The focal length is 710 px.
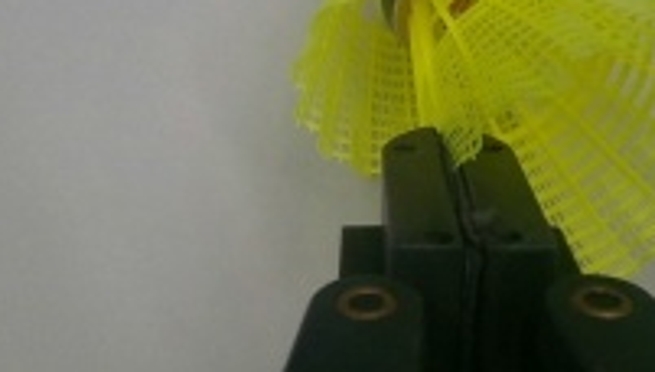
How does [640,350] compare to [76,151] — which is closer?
[640,350]

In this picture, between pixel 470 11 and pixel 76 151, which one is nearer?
pixel 470 11

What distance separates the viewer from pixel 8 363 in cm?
15.2

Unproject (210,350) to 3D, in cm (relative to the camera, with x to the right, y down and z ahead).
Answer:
(-2.4, 3.4, 15.1)

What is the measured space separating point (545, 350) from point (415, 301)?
0.047ft

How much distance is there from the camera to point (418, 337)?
0.069 m

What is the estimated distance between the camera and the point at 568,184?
14.5 centimetres

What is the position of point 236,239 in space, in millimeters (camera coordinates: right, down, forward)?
(-20, 12, 158)

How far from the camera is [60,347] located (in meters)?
0.153

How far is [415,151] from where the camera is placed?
0.358 ft

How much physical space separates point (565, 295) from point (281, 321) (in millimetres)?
87

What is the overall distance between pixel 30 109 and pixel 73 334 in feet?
0.177

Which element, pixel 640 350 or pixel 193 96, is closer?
pixel 640 350

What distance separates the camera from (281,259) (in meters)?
0.156

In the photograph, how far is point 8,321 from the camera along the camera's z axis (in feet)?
0.507

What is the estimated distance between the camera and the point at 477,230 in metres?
0.083
